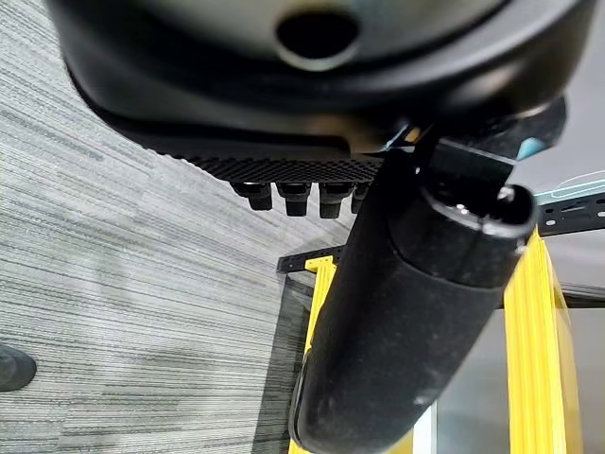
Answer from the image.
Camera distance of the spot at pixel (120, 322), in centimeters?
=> 53.1 cm
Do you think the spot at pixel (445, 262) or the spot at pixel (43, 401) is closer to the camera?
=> the spot at pixel (445, 262)
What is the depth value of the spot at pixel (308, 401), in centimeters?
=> 8.3 cm
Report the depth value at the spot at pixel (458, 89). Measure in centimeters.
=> 4.8 cm
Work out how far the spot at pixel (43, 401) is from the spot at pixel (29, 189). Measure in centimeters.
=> 34.2 cm
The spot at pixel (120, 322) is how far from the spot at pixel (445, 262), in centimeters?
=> 62.8 cm
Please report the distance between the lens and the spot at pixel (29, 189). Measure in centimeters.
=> 46.3 cm
